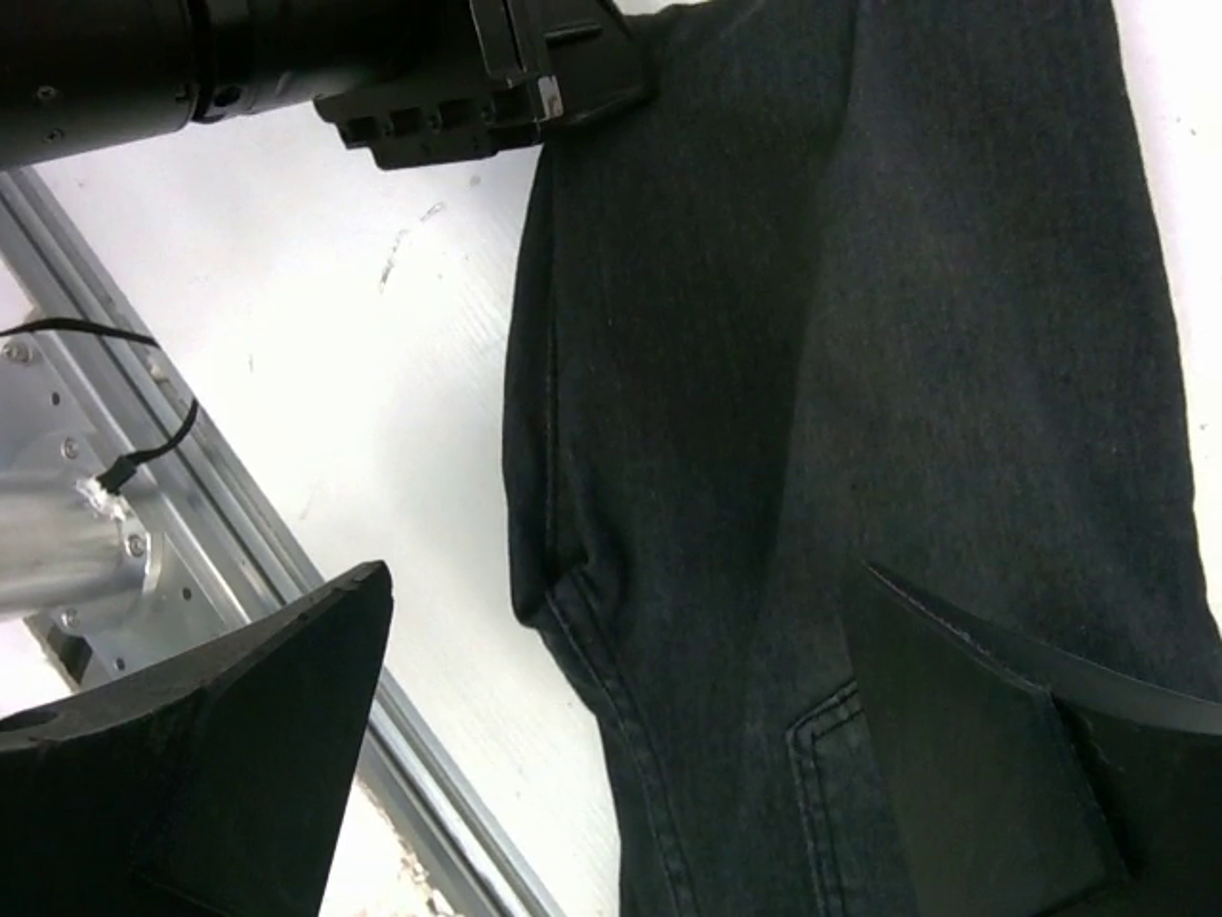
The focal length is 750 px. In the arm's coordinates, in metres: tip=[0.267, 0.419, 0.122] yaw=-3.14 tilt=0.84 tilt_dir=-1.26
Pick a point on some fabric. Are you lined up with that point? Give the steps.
Fabric: pixel (842, 314)
Going straight down, the gripper lands at: (714, 519)
Gap right in the image ≈ 0.040 m
Gap up in the image ≈ 0.064 m
Image right, in the arm's axes = (cos(yaw), sin(yaw)) = (cos(-3.14), sin(-3.14)) = (-1.000, -0.002)
Image up, in the arm's axes = (-sin(yaw), cos(yaw)) = (0.002, -1.000)
Move = gap right * image right + gap up * image up = 0.040 * (-1.000, -0.002) + 0.064 * (0.002, -1.000) = (-0.040, -0.064) m
Goal = tip + move = (0.267, 0.419) + (-0.040, -0.064) = (0.227, 0.355) m
Length of the move = sqrt((-0.040)^2 + (-0.064)^2) = 0.075 m
Lined up (within 0.02 m)? 0.075 >= 0.02, so no
